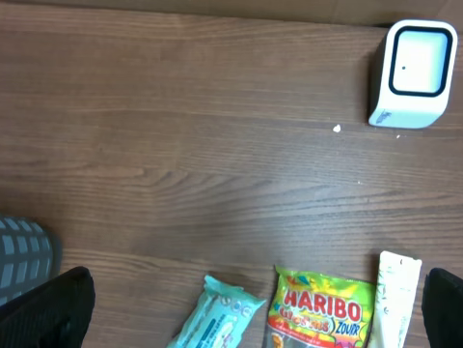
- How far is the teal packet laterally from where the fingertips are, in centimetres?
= 4.3 to the left
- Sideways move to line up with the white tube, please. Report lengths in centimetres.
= 18.7 to the right
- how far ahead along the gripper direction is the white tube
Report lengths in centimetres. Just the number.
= 23.8
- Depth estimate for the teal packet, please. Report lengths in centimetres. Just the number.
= 39.0
